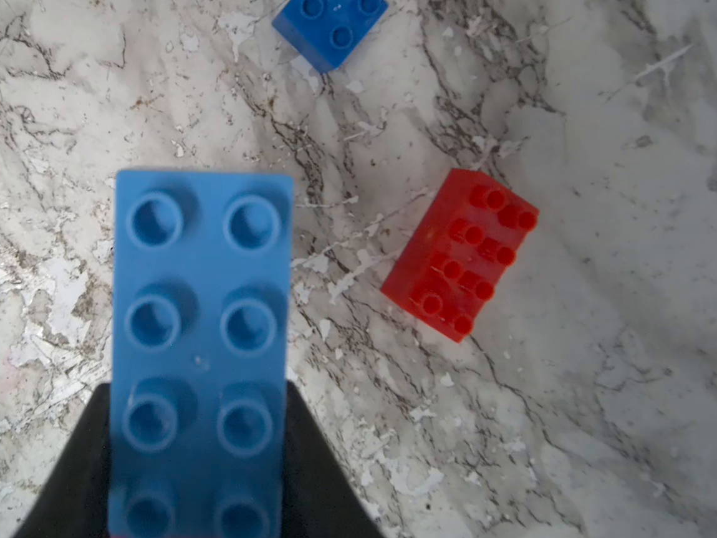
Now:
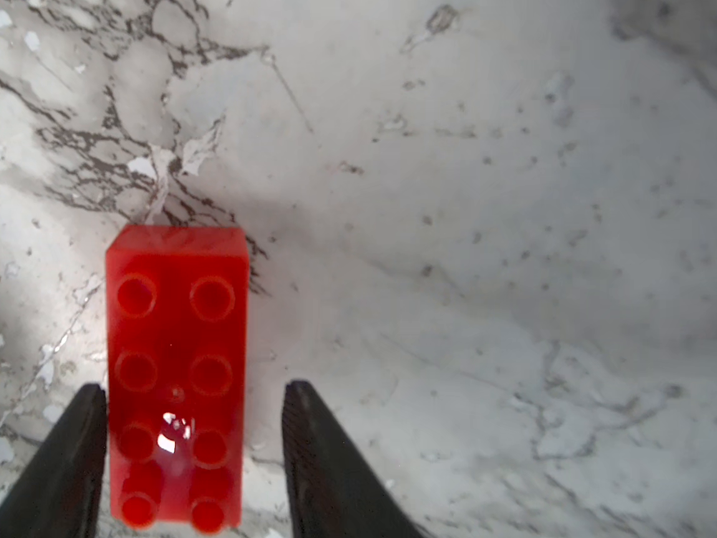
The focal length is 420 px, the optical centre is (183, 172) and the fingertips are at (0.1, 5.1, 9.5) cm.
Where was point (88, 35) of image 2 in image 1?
[486, 63]
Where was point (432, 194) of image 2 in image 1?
[604, 223]
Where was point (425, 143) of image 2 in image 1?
[612, 196]
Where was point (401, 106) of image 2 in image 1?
[610, 173]
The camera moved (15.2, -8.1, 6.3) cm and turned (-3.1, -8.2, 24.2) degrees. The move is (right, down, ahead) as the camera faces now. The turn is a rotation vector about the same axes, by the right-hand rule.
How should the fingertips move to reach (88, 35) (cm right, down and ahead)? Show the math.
Same point in image 1: (486, 63)
Lens distortion: small
Without the rotation = (486, 63) rotated by (3.1, 8.2, -24.2) degrees = (505, -121)
Disparity in x = 505 − 88 = 417 px
Pixels from centre = 505 − 183 = 322 px
Depth = (focal length × move right − pixels from centre × move ahead) / disparity = (420 × 15.2 − 322 × 6.3) / 417 = (6384 − 2028.6) / 417 = 4355.4 / 417 = 10.4 cm
Right of the camera ≈ -2.4 cm
Down from the camera ≈ -3.2 cm
Offset = (right, down, depth) − fingertips = (-2.4, -3.2, 10.4) − (0.1, 5.1, 9.5) = (-2.5, -8.3, 0.9) cm
Would closing now pinch that exact spot? no
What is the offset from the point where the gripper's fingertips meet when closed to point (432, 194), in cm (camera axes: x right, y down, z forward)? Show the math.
Same point in image 1: (604, 223)
Lens distortion: small
Without the rotation = (604, 223) rotated by (3.1, 8.2, -24.2) degrees = (723, -16)
Disparity in x = 723 − 432 = 291 px
Pixels from centre = 723 − 183 = 540 px
Depth = (focal length × move right − pixels from centre × move ahead) / disparity = (420 × 15.2 − 540 × 6.3) / 291 = (6384 − 3402) / 291 = 2982 / 291 = 10.2 cm
Right of the camera = (x − centre x) × depth / focal length = (432 − 183) × 10.2 / 420 = 6.0 cm
Down from the camera = (y − centre y) × depth / focal length = (194 − 172) × 10.2 / 420 = 0.5 cm
Offset = (right, down, depth) − fingertips = (6.0, 0.5, 10.2) − (0.1, 5.1, 9.5) = (5.9, -4.6, 0.7) cm
Would closing now pinch that exact spot? no
